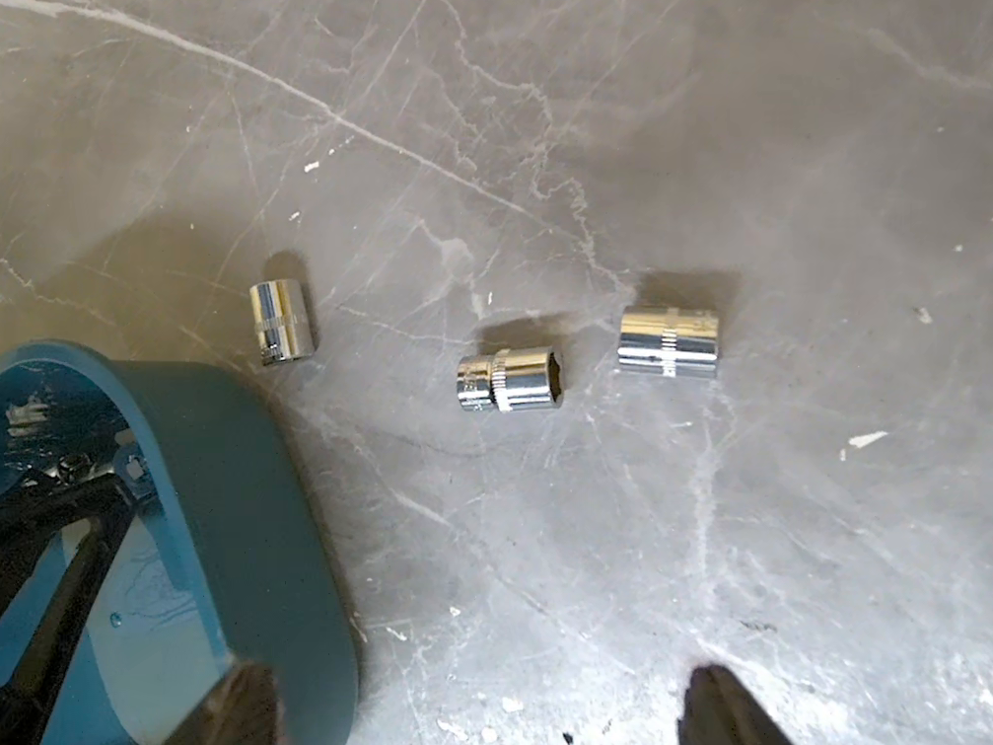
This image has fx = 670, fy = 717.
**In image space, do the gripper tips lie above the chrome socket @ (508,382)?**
no

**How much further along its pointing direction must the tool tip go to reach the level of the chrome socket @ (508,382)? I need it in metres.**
0.103 metres

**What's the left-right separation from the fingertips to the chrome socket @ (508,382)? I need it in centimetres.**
right 1.4 centimetres

